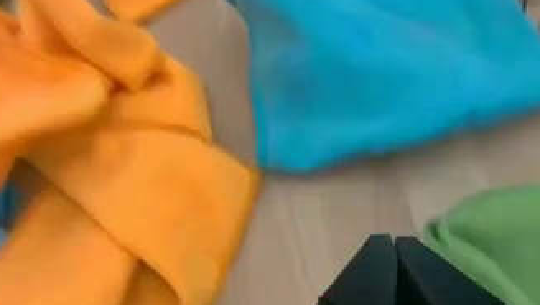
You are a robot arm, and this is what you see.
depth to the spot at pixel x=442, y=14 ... 12.2 inches.
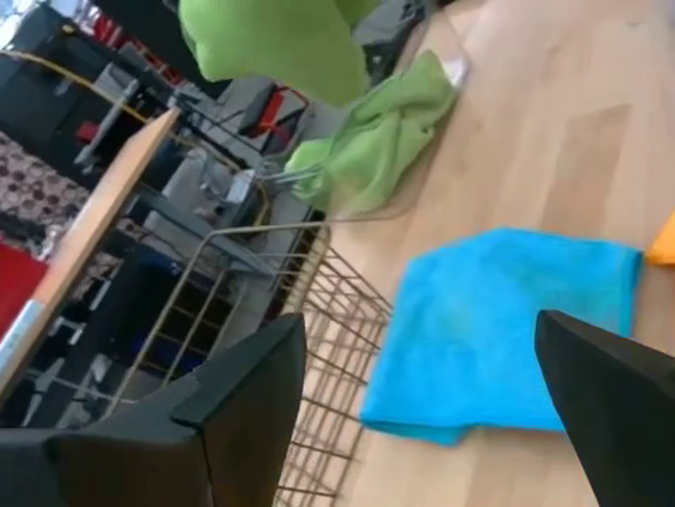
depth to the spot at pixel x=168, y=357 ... 95.6 inches.
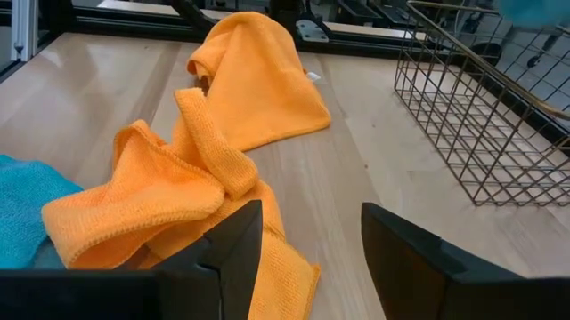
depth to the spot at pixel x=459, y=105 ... 17.7 inches.
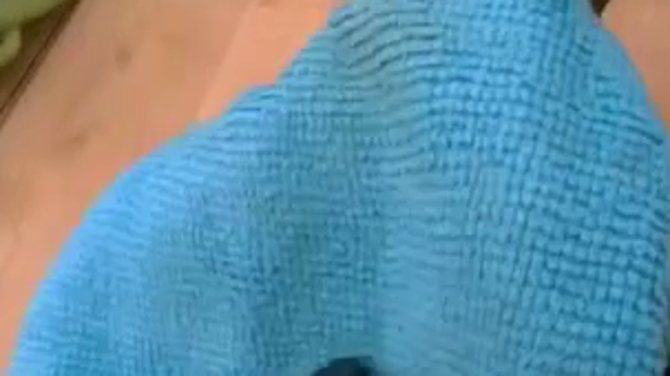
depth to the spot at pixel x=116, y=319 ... 5.2 inches.
